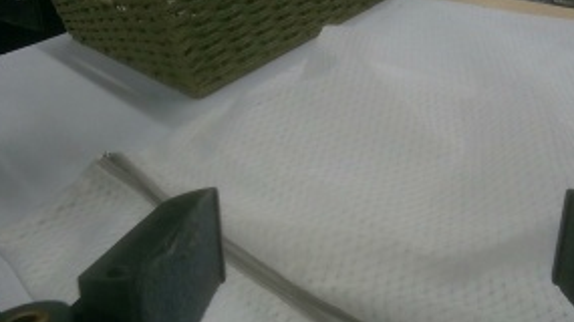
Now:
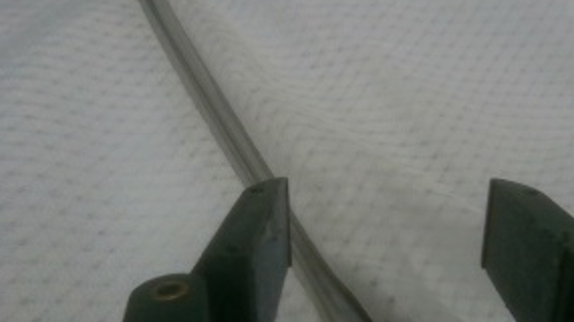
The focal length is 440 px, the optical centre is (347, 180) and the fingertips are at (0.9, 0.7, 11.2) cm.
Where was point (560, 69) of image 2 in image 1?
[421, 146]
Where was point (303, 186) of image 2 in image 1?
[288, 260]
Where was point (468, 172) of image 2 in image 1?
[385, 221]
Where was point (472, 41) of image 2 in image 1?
[362, 150]
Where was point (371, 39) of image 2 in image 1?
[300, 170]
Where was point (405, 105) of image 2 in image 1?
[334, 200]
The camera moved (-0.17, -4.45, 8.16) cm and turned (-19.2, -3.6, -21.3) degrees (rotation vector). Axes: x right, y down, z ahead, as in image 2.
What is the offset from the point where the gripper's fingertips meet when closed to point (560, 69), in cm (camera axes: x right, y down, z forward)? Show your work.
In image 1: (421, 146)
Lens distortion: small
Without the rotation = (421, 146) rotated by (19.2, 3.6, 21.3) degrees = (493, 29)
Disparity in x = 493 − 560 = -67 px
Pixels from centre = 493 − 347 = 146 px
Depth = (focal length × move right − pixels from centre × move ahead) / disparity = (440 × (-0.17) − 146 × 8.16) / (-67) = (-74.8 − 1191.36) / (-67) = -1266.16 / (-67) = 18.9 cm
Right of the camera = (x − centre x) × depth / focal length = (560 − 347) × 18.9 / 440 = 9.1 cm
Down from the camera = (y − centre y) × depth / focal length = (69 − 180) × 18.9 / 440 = -4.8 cm
Offset = (right, down, depth) − fingertips = (9.1, -4.8, 18.9) − (0.9, 0.7, 11.2) = (8.2, -5.5, 7.7) cm
Between the fingers? no
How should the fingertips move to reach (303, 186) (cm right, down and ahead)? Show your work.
In image 1: (288, 260)
Lens distortion: small
Without the rotation = (288, 260) rotated by (19.2, 3.6, 21.3) degrees = (318, 93)
Disparity in y = 93 − 186 = -93 px
Pixels from centre = 93 − 180 = -87 px
Depth = (focal length × move down − pixels from centre × move ahead) / disparity = (440 × (-4.45) − (-87) × 8.16) / (-93) = (-1958 − (-709.92)) / (-93) = -1248.08 / (-93) = 13.4 cm
Right of the camera = (x − centre x) × depth / focal length = (303 − 347) × 13.4 / 440 = -1.3 cm
Down from the camera = (y − centre y) × depth / focal length = (186 − 180) × 13.4 / 440 = 0.2 cm
Offset = (right, down, depth) − fingertips = (-1.3, 0.2, 13.4) − (0.9, 0.7, 11.2) = (-2.2, -0.5, 2.2) cm
Between the fingers? no
